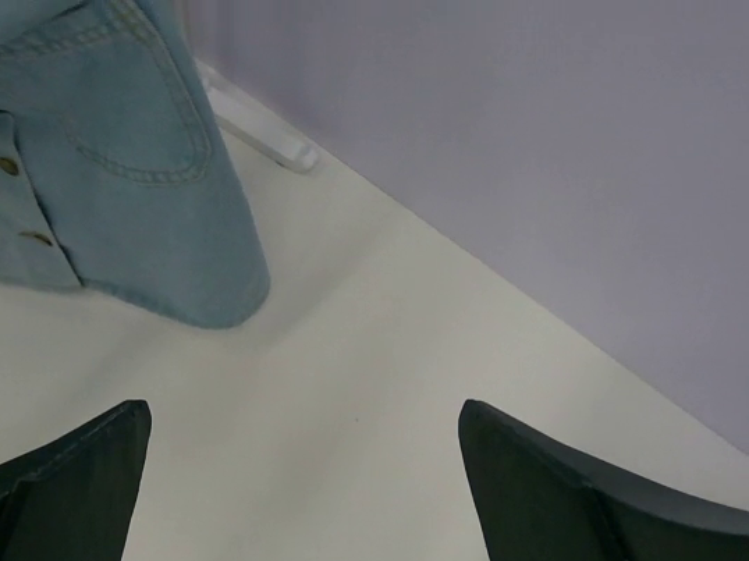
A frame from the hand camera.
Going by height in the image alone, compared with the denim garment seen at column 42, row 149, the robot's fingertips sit lower.
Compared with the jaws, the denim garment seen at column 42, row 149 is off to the left.
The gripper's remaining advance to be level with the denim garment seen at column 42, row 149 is 27cm.
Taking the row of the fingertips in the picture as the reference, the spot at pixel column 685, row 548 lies below it.
